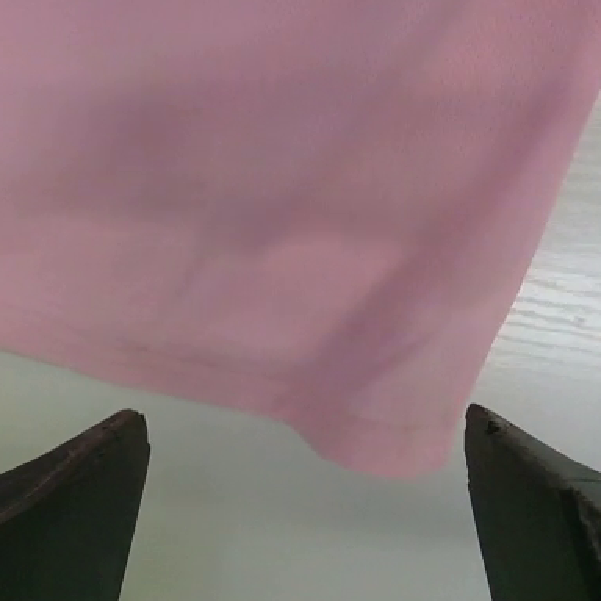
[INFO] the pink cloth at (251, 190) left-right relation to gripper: Left.
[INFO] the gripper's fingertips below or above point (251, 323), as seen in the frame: Below.
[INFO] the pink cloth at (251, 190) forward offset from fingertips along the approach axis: 7.2 cm.
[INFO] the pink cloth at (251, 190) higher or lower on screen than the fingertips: Higher.
